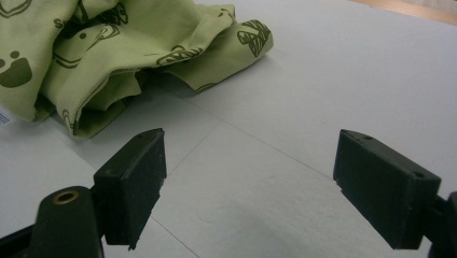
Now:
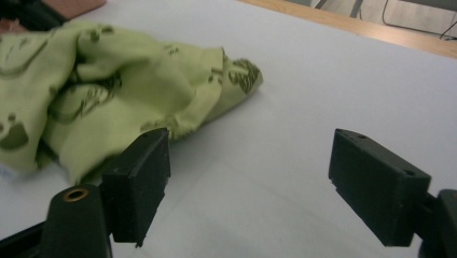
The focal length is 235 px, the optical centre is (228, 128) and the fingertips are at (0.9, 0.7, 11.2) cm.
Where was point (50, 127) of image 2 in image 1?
[52, 72]
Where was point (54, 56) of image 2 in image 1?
out of view
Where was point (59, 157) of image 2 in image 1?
[57, 104]
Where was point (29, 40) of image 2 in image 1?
out of view
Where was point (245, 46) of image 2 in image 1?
[253, 15]
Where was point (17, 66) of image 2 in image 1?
[21, 2]
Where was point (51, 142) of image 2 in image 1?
[50, 90]
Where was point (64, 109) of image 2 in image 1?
[69, 55]
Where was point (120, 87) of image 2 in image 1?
[126, 24]
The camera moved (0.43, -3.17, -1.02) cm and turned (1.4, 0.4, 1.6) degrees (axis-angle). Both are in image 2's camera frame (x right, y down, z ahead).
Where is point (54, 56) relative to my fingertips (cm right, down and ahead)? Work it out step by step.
Match in image 1: out of view, so can't triangulate
Depth ≈ 19.1 cm
Right of the camera ≈ -14.3 cm
Down from the camera ≈ -6.0 cm
Offset = (right, down, depth) - fingertips = (-14.3, -6.0, 19.1) - (0.9, 0.7, 11.2) = (-15.2, -6.7, 7.9) cm
Would the fingertips close on that exact spot? no
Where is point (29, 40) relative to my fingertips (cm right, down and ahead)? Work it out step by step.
Match in image 1: out of view, so can't triangulate
Depth ≈ 20.1 cm
Right of the camera ≈ -17.1 cm
Down from the camera ≈ -7.7 cm
Offset = (right, down, depth) - fingertips = (-17.1, -7.7, 20.1) - (0.9, 0.7, 11.2) = (-18.0, -8.4, 8.9) cm
Would the fingertips close on that exact spot? no
